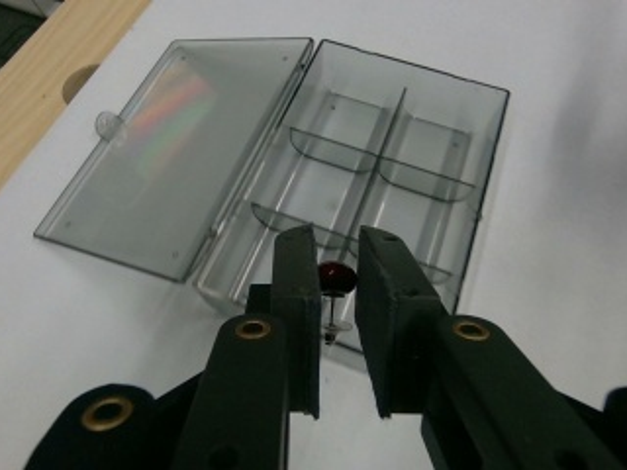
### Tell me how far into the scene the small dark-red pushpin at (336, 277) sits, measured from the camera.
9.8 centimetres

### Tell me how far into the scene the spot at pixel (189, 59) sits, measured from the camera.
33.1 centimetres

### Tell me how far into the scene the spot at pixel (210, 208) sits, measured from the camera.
27.9 centimetres

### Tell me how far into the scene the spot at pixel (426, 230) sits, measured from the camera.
27.4 centimetres

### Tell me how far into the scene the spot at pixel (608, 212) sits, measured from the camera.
28.2 centimetres

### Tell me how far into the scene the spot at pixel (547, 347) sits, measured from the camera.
24.6 centimetres

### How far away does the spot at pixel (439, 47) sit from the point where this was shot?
34.0 centimetres

